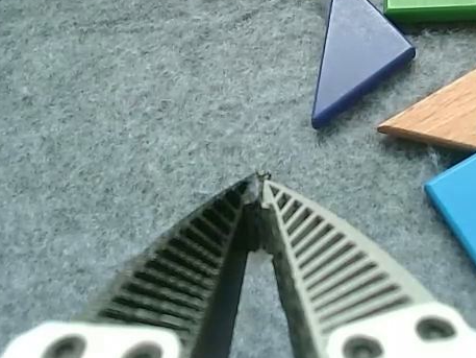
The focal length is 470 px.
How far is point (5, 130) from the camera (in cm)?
21.4
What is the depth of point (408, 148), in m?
0.165
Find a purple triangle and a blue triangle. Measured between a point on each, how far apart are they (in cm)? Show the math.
Purple triangle: pixel (354, 52), depth: about 17.2 cm
Blue triangle: pixel (474, 197), depth: about 14.6 cm
Difference in the image plane: about 5.9 cm
Depth difference = 17.2 - 14.6 = 2.6 cm
Straight-line distance = sqrt(difference in the image plane^2 + depth difference^2) = sqrt(5.9^2 + 2.6^2) = 6.4 cm
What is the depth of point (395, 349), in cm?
7.1
